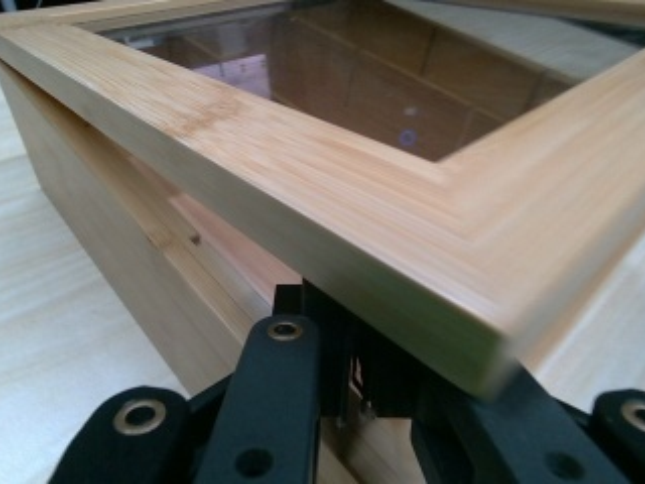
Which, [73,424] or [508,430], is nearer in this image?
[508,430]

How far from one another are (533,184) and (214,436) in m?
0.061

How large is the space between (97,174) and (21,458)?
0.098 metres

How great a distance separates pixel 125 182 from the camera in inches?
4.92

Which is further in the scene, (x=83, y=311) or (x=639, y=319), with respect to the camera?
(x=639, y=319)

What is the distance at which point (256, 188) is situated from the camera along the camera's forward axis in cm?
7.1

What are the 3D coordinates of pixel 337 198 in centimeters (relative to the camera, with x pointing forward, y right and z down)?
(6.9, 0.2, -0.7)

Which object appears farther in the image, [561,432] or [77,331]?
[77,331]

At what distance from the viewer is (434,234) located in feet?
0.206

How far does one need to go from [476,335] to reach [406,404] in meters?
0.032

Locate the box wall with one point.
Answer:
[103,251]

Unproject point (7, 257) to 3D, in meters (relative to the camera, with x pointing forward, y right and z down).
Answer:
(0.195, -0.146, 0.007)

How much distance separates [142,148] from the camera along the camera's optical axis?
0.095 meters

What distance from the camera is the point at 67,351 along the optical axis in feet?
0.548

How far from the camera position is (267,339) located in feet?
0.230

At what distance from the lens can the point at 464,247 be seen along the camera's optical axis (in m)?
0.061

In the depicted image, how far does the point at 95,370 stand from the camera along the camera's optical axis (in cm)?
16.3

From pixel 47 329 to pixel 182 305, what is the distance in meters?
0.102

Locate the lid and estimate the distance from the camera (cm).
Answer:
[305, 170], 7.4 cm
